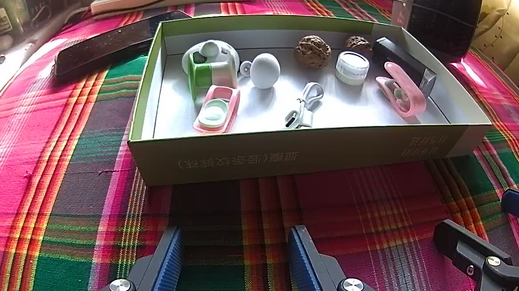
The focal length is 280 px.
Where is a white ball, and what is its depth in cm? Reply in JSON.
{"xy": [265, 66], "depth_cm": 18.1}
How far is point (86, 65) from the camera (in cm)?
22.0
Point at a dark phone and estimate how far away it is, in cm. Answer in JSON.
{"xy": [119, 45], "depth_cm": 23.7}
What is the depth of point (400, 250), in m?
0.119
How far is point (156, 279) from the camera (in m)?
0.081
